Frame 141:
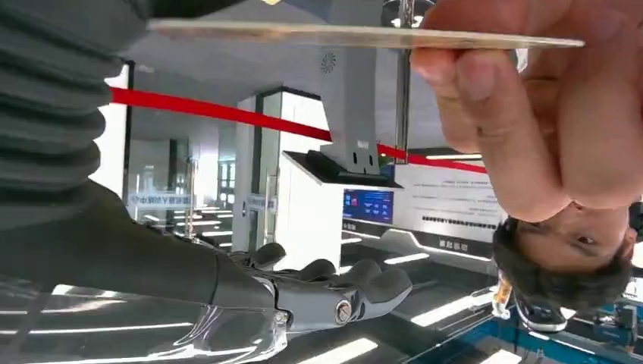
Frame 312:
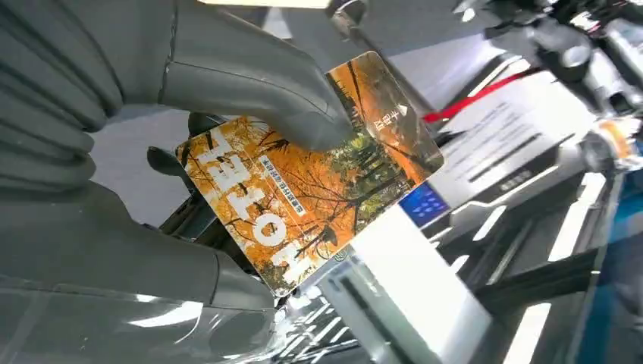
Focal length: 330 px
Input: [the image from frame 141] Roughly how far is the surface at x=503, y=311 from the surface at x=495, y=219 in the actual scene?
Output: 6.16 meters
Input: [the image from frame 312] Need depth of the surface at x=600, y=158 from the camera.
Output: 4.04 meters
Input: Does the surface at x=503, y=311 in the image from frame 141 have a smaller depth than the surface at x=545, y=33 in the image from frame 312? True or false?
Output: false
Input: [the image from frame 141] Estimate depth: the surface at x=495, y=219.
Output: 7.24 meters
